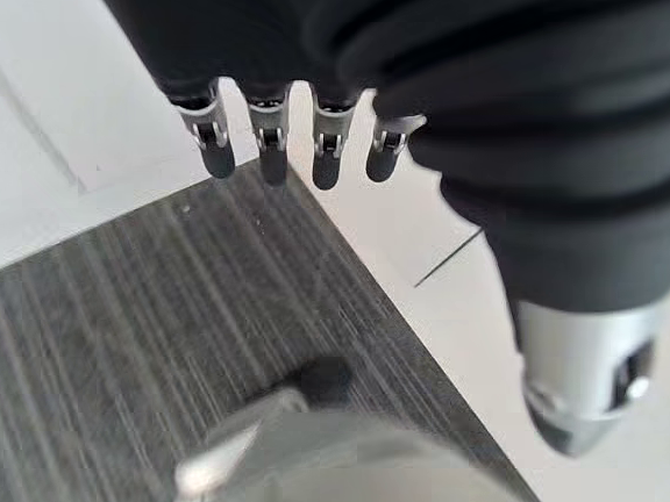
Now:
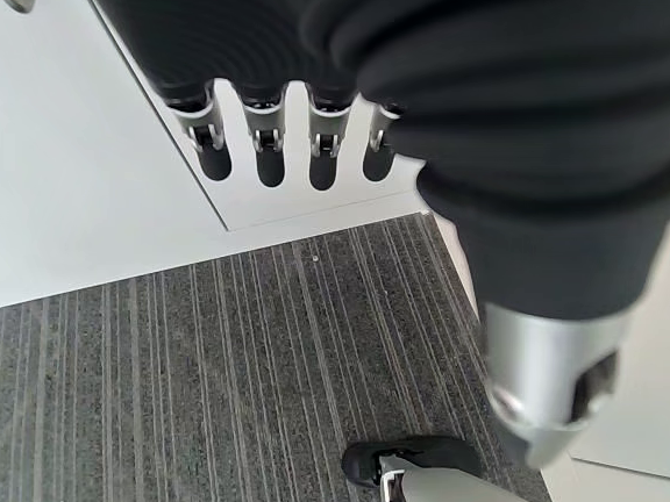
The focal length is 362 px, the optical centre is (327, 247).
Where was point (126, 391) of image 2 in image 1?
[10, 386]
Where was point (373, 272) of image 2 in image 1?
[244, 209]
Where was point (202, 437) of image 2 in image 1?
[110, 398]
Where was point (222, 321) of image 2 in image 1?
[103, 288]
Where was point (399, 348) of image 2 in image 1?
[281, 262]
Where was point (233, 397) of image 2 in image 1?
[133, 352]
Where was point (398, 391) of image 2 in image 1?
[288, 295]
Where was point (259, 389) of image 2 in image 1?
[159, 336]
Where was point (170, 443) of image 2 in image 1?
[75, 417]
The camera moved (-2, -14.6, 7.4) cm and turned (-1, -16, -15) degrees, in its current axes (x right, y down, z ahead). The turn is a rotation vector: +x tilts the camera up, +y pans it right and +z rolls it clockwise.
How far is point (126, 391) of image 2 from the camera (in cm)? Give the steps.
Match in image 1: (10, 386)
Lens distortion: small
Without the rotation = (10, 386) rotated by (1, 16, 15) degrees = (138, 296)
Shift in y = 296 - 391 = -95 px
Pixels from centre = 296 - 247 = 49 px
Depth = (focal length · move down - pixels from centre · move ahead) / shift = (362 · (-14.6) - 49 · 7.4) / (-95) = (-5285.2 - 362.6) / (-95) = -5647.8 / (-95) = 59.5 cm
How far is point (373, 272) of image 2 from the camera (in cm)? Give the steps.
Match in image 1: (244, 209)
Lens distortion: small
Without the rotation = (244, 209) rotated by (1, 16, 15) degrees = (359, 197)
Shift in y = 197 - 272 = -75 px
Pixels from centre = 197 - 247 = -50 px
Depth = (focal length · move down - pixels from centre · move ahead) / shift = (362 · (-14.6) - (-50) · 7.4) / (-75) = (-5285.2 - (-370)) / (-75) = -4915.2 / (-75) = 65.5 cm
